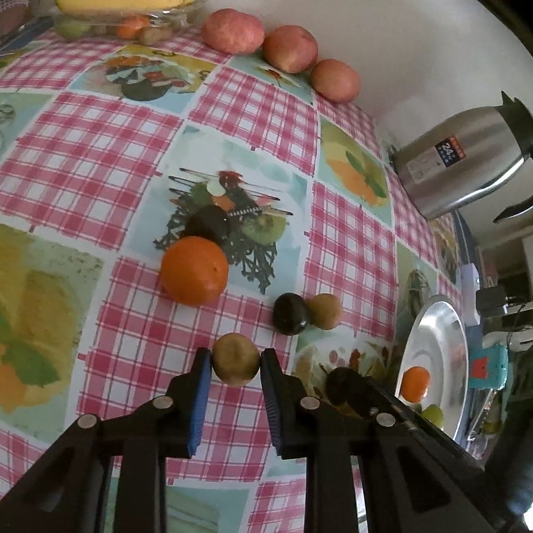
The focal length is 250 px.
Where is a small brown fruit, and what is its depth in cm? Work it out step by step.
Position in the image: (236, 359)
Edges: (235, 332), (235, 386)
Size in the image = 386 - 332 = 54 px
Actual size: about 2.7 cm
Distance from the camera = focal length * actual size / size in the image = 250 * 2.7 / 54 = 12.5 cm
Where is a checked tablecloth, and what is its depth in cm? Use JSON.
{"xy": [73, 172], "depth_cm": 12.9}
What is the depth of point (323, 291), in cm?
18.2
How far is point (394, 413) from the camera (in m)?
0.097
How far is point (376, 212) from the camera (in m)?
0.231
